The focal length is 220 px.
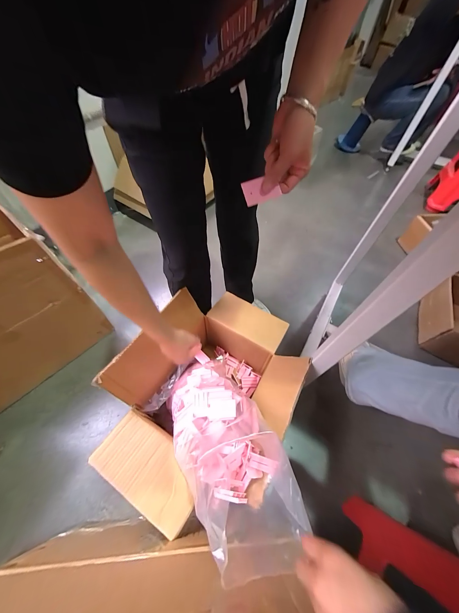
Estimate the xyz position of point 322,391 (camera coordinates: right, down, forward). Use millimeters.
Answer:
(337, 306, 790)

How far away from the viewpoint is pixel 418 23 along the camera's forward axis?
1404mm

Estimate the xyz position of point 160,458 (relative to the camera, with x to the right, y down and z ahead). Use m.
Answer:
(-0.155, 0.342, 0.491)

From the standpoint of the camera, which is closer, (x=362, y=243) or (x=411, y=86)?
(x=362, y=243)

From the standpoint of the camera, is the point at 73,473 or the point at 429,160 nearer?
the point at 429,160

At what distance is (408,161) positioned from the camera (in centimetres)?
177.1

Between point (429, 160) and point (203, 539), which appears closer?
point (203, 539)

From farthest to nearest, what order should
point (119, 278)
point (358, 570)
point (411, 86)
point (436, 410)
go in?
point (411, 86), point (436, 410), point (119, 278), point (358, 570)

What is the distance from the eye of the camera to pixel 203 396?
517 mm

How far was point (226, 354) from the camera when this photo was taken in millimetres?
824

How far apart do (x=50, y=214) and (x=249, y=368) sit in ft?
2.314

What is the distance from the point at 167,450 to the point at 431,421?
53.5 centimetres

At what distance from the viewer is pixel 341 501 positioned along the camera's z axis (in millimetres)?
623

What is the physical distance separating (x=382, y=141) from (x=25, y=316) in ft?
8.455

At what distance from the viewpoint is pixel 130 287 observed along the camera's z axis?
14.07 inches

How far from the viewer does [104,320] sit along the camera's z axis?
2.791 ft

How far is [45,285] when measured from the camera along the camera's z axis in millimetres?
586

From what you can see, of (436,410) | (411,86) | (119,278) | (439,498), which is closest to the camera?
(119,278)

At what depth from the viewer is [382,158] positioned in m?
1.813

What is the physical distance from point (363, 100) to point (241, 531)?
2.705 m

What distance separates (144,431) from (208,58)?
63.6 cm

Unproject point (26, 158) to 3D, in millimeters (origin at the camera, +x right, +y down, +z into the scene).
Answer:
(-198, -144, 213)

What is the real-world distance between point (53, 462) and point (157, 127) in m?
0.906
